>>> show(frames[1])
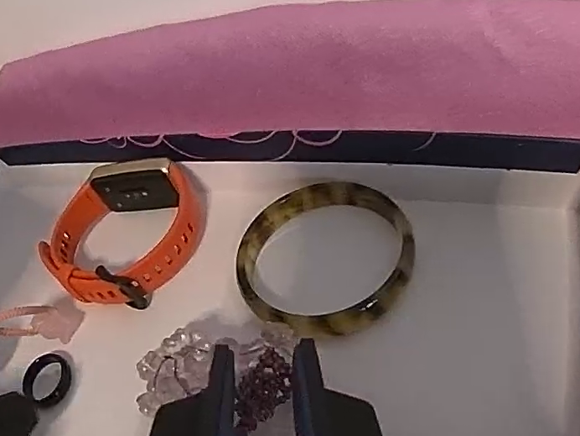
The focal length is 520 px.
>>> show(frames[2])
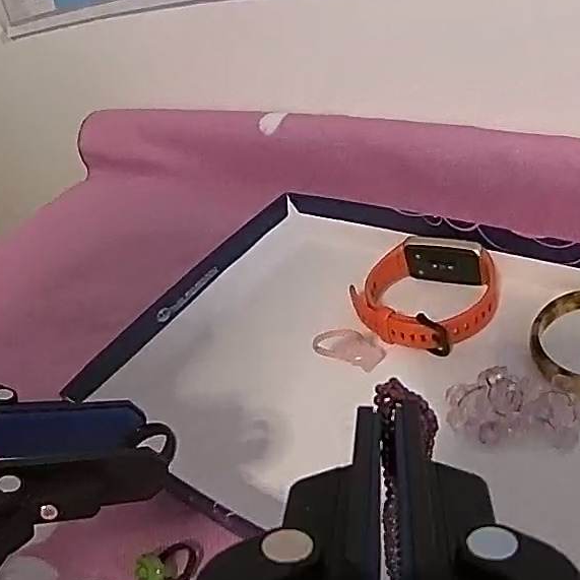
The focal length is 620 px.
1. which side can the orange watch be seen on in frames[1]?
left
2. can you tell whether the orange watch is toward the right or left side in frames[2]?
right
